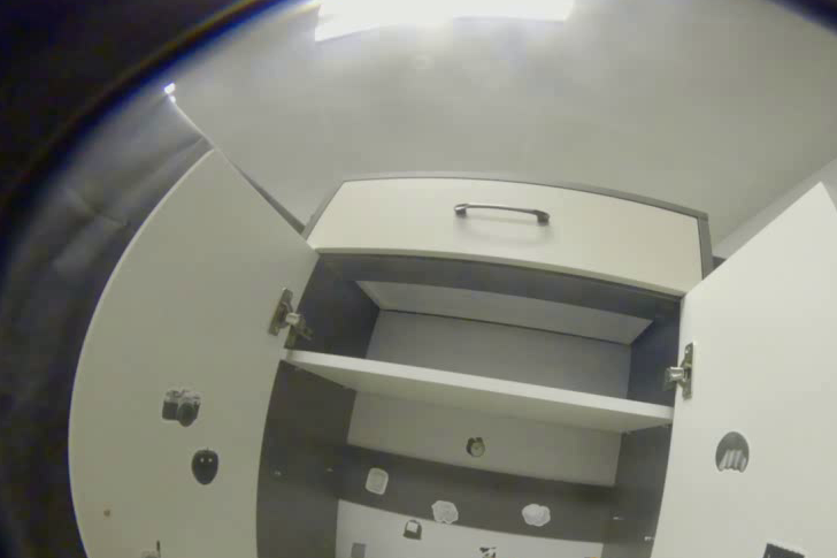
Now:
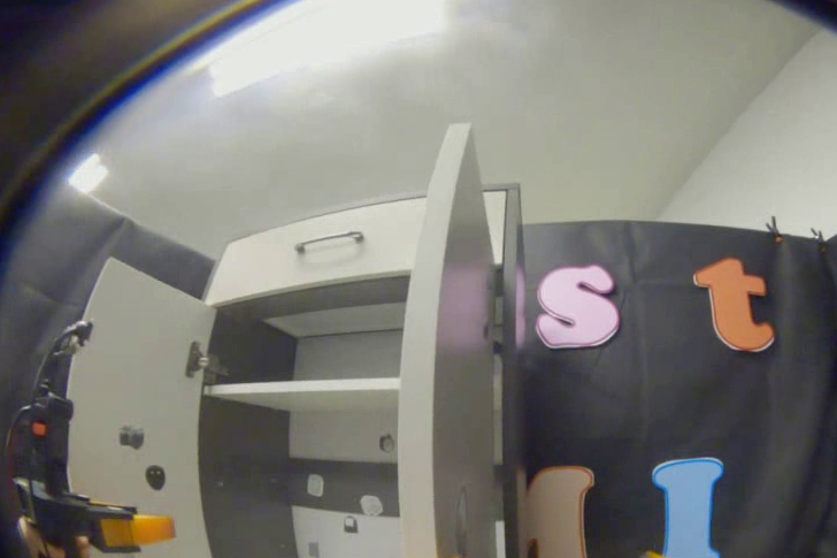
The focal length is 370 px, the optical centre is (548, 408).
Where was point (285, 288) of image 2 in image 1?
[430, 252]
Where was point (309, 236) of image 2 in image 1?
[475, 200]
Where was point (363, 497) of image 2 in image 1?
[437, 502]
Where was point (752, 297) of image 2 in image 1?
hidden
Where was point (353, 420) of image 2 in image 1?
[435, 415]
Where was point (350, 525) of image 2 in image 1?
[412, 530]
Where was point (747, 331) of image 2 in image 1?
hidden
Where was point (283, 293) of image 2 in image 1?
[422, 257]
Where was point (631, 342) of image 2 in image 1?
hidden
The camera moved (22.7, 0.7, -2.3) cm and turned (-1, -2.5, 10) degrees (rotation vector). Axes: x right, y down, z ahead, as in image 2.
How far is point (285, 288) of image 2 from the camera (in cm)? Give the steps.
Same point in image 1: (430, 252)
Lens distortion: too large to triangulate
Depth ≈ 41.2 cm
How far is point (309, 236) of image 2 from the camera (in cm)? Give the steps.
Same point in image 1: (475, 200)
Lens distortion: too large to triangulate
Depth ≈ 42.2 cm
